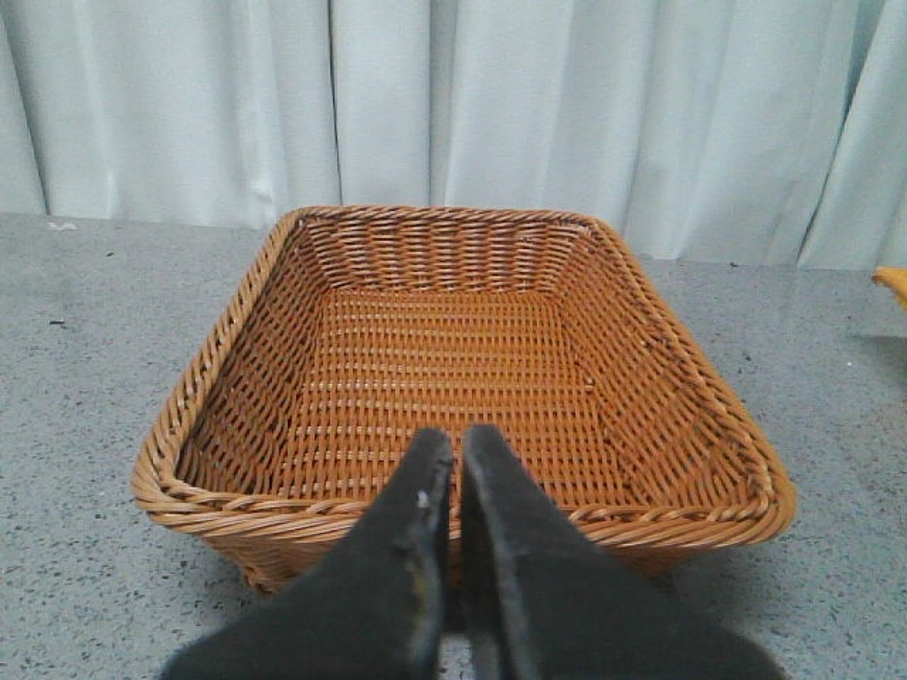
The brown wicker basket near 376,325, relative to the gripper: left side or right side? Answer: left
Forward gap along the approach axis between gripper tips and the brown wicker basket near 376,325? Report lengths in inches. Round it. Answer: 13
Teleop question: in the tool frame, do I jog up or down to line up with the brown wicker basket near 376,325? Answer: down
